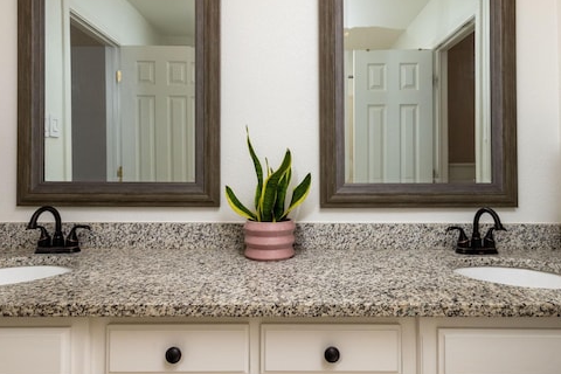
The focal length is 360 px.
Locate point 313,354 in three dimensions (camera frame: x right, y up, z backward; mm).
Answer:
(70, -364, -774)

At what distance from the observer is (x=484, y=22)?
128 cm

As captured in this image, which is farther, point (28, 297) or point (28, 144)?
point (28, 144)

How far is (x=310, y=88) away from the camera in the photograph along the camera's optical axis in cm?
125

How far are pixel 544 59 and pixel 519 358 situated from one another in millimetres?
1035

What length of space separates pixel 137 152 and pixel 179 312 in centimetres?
68

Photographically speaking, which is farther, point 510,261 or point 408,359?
point 510,261

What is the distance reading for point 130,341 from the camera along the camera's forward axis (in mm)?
749

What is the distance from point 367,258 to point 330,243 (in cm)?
16

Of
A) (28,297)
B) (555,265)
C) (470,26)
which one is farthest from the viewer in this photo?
(470,26)

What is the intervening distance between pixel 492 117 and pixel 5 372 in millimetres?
1560

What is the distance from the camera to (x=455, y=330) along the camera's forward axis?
31.0 inches

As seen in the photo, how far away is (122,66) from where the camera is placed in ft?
3.92

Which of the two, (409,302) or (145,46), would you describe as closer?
(409,302)

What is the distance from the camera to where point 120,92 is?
47.1 inches

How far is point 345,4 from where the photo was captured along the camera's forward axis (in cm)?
125

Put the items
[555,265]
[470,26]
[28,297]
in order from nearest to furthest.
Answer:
[28,297], [555,265], [470,26]

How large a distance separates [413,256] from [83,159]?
1.14 metres

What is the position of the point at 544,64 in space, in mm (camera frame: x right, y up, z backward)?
(909, 423, -1299)

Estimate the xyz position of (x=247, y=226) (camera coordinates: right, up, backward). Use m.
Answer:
(-0.10, -0.12, -1.06)

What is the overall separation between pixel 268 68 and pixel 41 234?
37.4 inches

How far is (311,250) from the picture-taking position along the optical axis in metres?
1.21

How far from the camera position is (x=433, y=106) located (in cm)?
126
